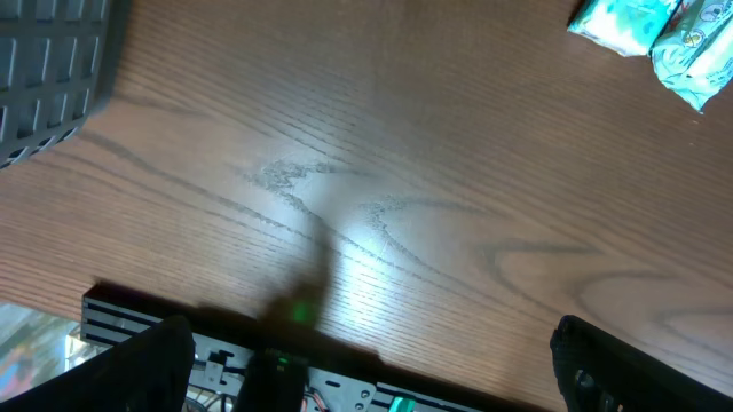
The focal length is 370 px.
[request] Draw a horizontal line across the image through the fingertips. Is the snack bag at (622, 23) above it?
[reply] yes
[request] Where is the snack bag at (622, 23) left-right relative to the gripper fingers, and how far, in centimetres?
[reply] right by 16.7 cm
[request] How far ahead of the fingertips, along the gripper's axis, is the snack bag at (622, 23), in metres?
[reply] 0.200 m
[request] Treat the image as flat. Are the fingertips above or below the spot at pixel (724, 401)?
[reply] above
